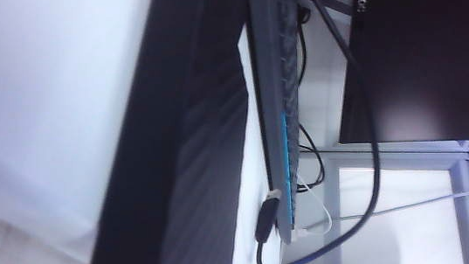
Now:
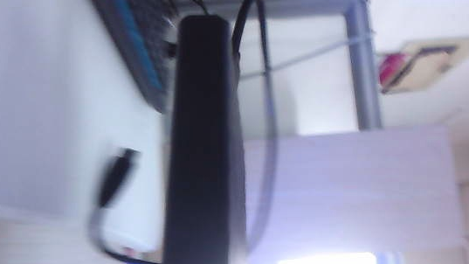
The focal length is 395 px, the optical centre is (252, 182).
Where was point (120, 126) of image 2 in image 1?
[265, 253]
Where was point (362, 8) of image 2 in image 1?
[467, 165]
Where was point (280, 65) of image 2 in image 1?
[386, 210]
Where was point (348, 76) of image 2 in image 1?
[454, 227]
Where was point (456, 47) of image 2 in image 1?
out of view
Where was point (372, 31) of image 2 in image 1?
out of view
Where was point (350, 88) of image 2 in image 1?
[457, 239]
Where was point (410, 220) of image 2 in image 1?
out of view
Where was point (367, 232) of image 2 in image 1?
out of view
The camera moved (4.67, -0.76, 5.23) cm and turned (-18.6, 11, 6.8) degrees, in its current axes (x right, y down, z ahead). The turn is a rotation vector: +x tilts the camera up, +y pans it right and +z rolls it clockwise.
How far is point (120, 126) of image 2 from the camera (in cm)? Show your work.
Same point in image 1: (265, 253)
Lens distortion: small
Corrected for the turn = (265, 253) rotated by (18.6, -11, -6.8) degrees = (189, 126)
Shift in x = 189 - 120 = 69 px
Pixels from centre = 189 - 252 = -63 px
Depth = (focal length * move right - pixels from centre * move ahead) / shift = (395 * 4.67 - (-63) * 5.23) / 69 = (1844.65 - (-329.49)) / 69 = 2174.14 / 69 = 31.5 cm
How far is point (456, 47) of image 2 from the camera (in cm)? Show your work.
Same point in image 1: out of view, so can't triangulate
Depth ≈ 116.7 cm
